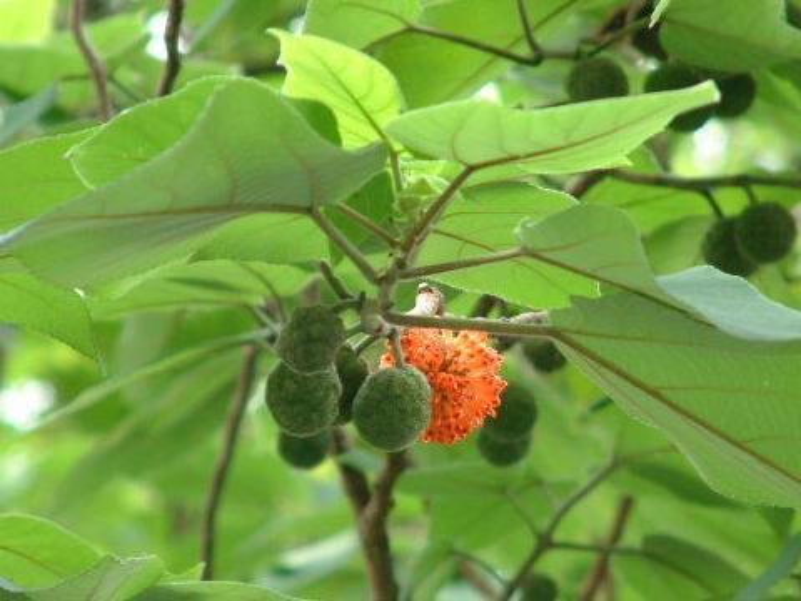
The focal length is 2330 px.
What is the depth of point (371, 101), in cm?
55.6
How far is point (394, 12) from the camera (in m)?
0.667
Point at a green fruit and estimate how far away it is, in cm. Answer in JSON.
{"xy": [392, 408], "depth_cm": 56.3}
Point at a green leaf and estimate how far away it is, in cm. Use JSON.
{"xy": [197, 191], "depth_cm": 51.9}
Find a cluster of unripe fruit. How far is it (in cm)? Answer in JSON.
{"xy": [339, 391], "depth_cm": 57.9}
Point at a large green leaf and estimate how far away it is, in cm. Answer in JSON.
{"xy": [544, 129], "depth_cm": 52.2}
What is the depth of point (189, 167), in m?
0.509
